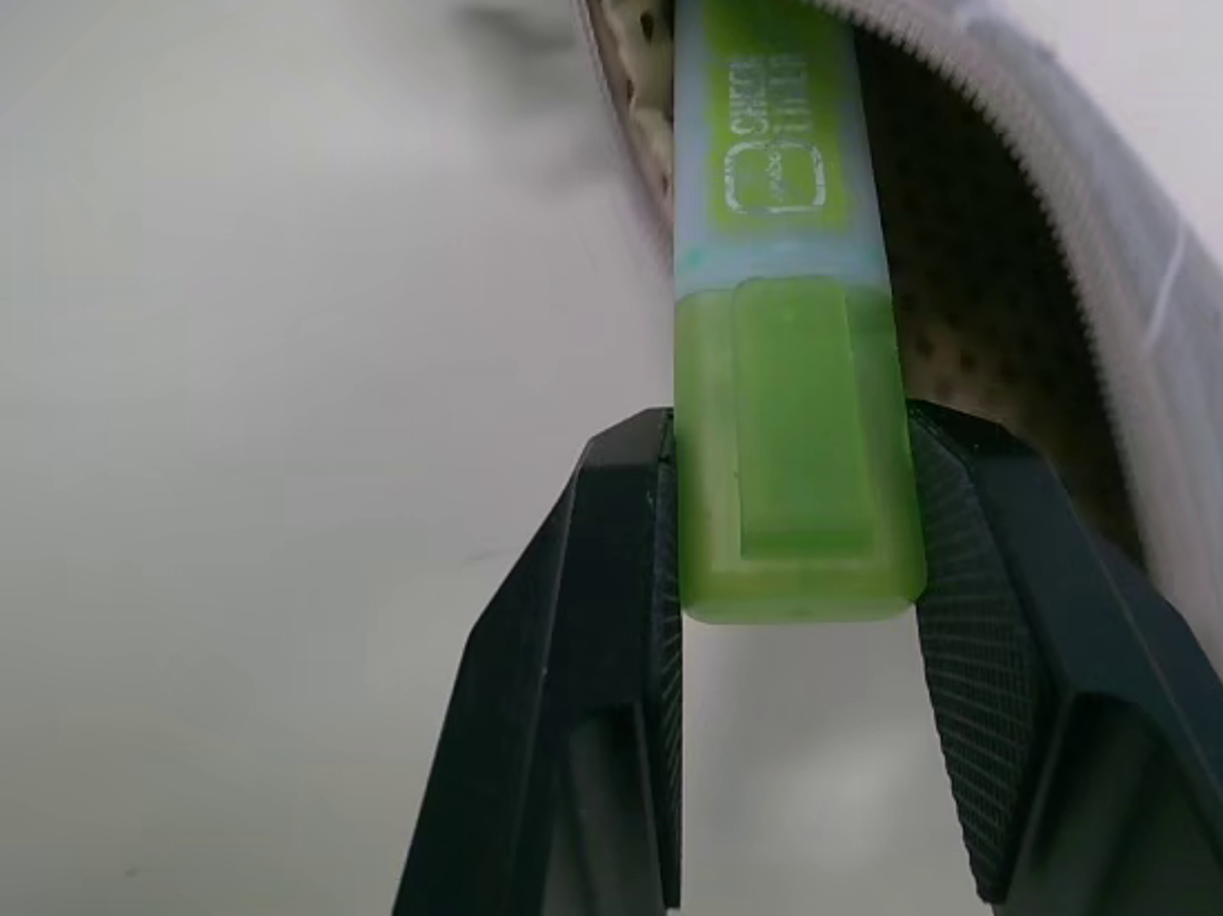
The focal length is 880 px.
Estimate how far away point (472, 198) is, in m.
0.162
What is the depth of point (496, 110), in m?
0.168
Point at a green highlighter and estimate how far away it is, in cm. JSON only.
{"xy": [797, 505], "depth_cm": 8.4}
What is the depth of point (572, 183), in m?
0.168
